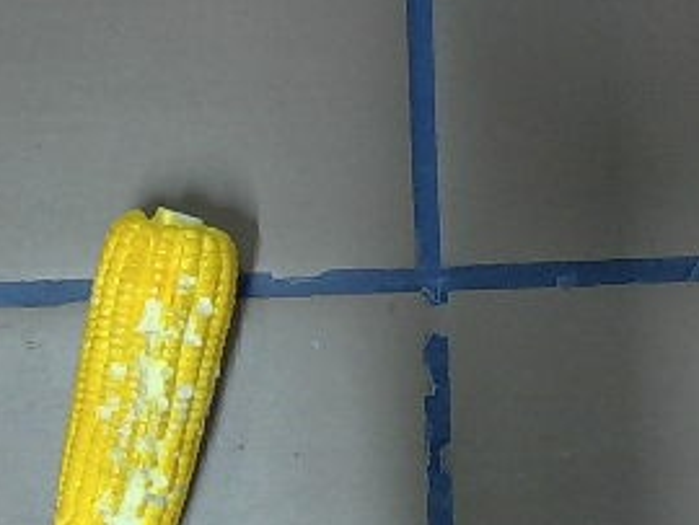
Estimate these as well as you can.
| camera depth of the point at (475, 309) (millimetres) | 473 |
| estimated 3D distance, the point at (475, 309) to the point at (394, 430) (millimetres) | 58 |
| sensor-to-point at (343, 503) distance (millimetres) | 480 |
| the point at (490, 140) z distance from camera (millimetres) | 467 |
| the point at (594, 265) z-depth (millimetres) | 471 |
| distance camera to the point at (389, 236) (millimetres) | 470 |
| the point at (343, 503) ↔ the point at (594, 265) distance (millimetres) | 138 |
